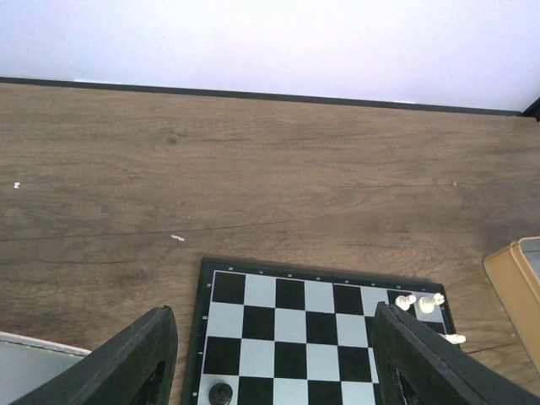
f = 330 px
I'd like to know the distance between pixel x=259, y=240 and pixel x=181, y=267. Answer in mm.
92
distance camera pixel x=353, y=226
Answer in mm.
428
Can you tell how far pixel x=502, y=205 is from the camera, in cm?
51.6
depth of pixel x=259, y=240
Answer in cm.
38.7
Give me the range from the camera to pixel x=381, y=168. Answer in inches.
19.7
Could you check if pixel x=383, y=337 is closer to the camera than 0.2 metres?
yes
